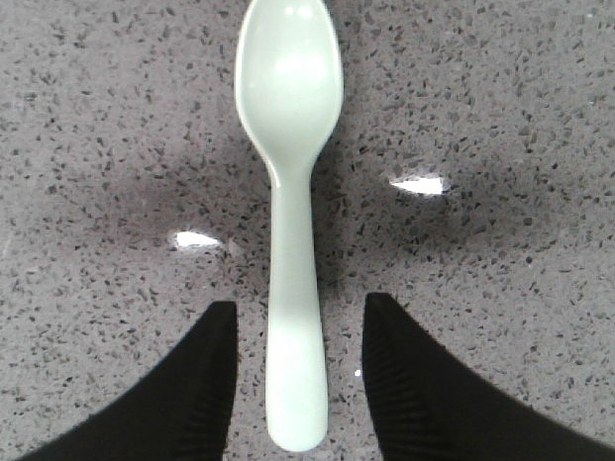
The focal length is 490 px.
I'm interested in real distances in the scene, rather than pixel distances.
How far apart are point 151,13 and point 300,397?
0.135 m

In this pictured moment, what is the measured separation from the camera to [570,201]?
6.40 inches

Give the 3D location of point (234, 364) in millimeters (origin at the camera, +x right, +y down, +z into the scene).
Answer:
(-17, 31, 113)

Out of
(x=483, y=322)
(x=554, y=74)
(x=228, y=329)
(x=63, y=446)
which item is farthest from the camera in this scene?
(x=483, y=322)

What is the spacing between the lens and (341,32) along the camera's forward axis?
0.149 metres

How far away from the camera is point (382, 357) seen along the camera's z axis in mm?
103

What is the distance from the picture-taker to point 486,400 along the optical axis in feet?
0.252

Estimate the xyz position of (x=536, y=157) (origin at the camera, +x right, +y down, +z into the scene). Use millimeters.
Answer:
(73, -23, 159)

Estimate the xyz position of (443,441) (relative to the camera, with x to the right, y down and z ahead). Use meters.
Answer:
(0.018, 0.028, 0.069)

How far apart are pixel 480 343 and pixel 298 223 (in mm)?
78

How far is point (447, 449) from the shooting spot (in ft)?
0.221

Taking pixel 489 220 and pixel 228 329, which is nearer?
pixel 228 329

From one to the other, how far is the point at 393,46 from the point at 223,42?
5.3 centimetres

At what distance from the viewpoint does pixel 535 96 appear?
0.154 m

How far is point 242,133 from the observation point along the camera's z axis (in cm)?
15.7

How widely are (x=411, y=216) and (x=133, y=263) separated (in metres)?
0.095

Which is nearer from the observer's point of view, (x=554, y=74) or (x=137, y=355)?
(x=554, y=74)

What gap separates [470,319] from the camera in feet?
0.567

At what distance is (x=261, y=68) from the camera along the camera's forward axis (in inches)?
5.56

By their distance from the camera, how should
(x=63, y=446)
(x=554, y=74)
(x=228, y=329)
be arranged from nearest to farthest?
(x=63, y=446) → (x=228, y=329) → (x=554, y=74)

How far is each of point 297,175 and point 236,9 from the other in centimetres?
5.4

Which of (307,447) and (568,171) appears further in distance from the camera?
(307,447)

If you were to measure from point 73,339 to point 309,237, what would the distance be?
9.2cm
